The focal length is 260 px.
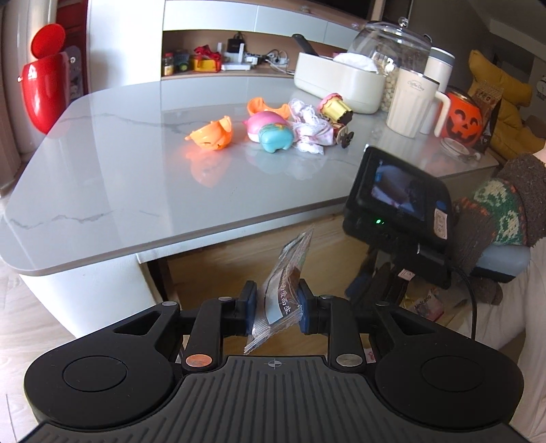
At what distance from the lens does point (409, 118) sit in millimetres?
418

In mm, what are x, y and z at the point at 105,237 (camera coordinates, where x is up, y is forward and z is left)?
(-8, 156, 121)

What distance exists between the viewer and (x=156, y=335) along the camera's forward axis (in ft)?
0.22

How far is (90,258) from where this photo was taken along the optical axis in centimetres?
14.2

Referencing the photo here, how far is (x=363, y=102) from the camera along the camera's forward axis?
472 millimetres

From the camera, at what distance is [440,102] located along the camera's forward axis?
0.39 m

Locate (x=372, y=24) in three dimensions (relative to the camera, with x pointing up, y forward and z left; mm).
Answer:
(528, 477, -258)

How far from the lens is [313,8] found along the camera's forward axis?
1.34 metres

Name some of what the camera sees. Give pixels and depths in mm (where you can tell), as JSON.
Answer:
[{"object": "white mug", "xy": [411, 102], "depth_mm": 397}, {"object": "orange pumpkin bucket", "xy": [464, 121], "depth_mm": 456}, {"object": "lace cloth", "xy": [312, 128]}, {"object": "grey marble countertop", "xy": [137, 177], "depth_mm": 213}, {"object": "gold cupcake toy", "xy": [336, 107], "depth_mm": 365}, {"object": "orange plastic shell", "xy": [211, 134], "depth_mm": 237}]

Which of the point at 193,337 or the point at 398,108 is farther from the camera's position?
the point at 398,108

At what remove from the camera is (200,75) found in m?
1.31

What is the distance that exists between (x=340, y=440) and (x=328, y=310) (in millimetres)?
64

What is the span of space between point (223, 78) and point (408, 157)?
1.631ft

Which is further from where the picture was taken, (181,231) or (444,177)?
(444,177)

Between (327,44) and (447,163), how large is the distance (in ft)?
5.48

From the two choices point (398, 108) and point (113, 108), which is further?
point (398, 108)

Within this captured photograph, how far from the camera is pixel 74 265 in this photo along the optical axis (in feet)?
0.45

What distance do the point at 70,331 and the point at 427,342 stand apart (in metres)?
0.31
